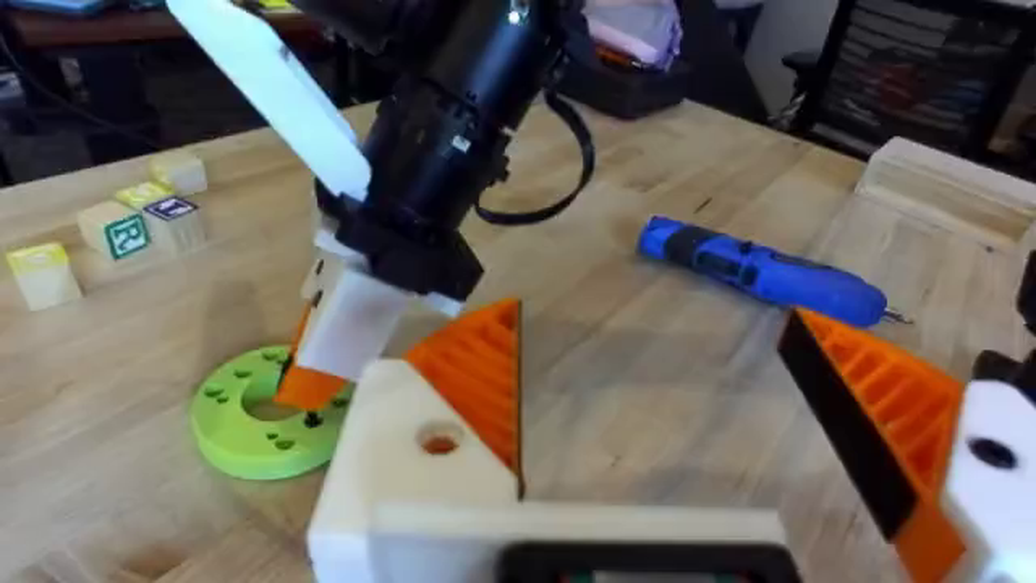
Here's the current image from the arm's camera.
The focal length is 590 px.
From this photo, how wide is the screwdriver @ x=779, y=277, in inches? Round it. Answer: 2
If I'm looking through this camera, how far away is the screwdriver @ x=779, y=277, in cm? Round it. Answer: 50
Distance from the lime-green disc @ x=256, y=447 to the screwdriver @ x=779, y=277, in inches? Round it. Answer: 16
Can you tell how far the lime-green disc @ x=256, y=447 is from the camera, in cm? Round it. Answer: 32
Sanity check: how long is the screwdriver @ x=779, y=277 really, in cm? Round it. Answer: 25
